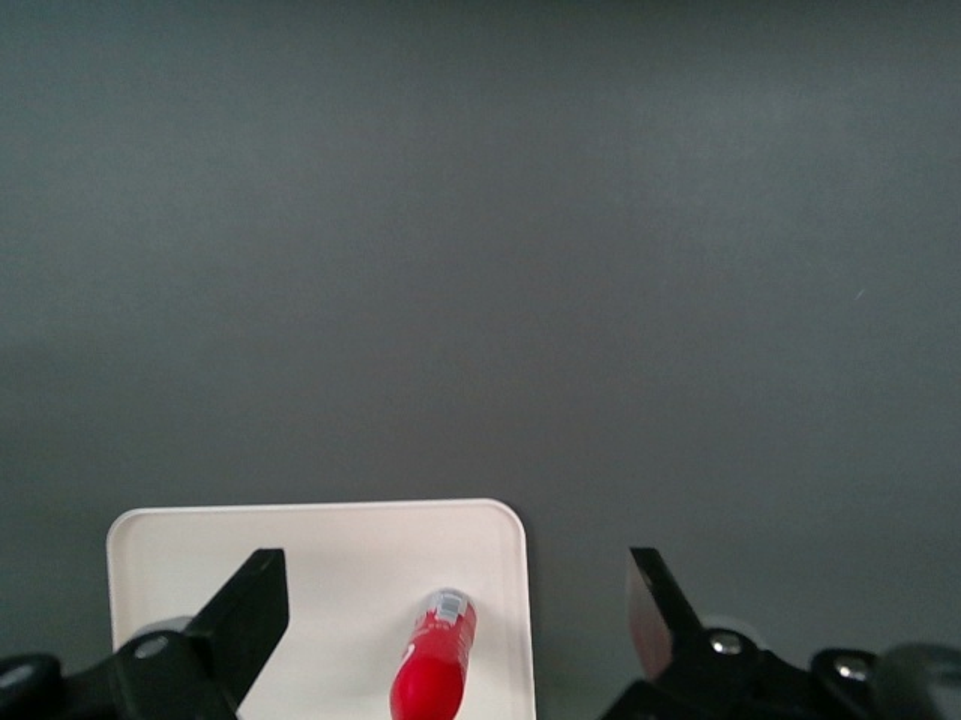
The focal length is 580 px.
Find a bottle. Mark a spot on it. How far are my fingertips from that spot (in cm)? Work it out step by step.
Where the fingertips would meet: pixel (450, 559), depth ~ 15.5 cm
Bottle: pixel (431, 675), depth ~ 37.6 cm
Ahead = object depth - fingertip depth = 37.6 - 15.5 = 22.1 cm
Right of the fingertips ~ -2.7 cm
Down from the fingertips ~ 15.3 cm
Total distance = sqrt(ahead**2 + right**2 + down**2) = sqrt(22.1**2 + (-2.7)**2 + 15.3**2) = 27.0 cm
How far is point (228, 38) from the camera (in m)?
0.49
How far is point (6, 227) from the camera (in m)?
0.51
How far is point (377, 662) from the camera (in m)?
0.52
